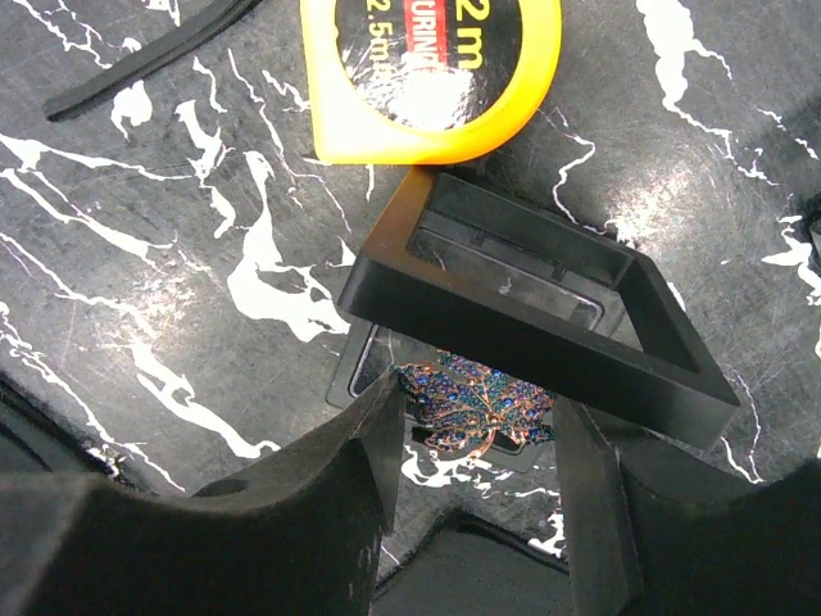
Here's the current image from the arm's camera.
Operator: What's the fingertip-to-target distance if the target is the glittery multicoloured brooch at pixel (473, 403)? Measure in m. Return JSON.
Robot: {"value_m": 0.014}
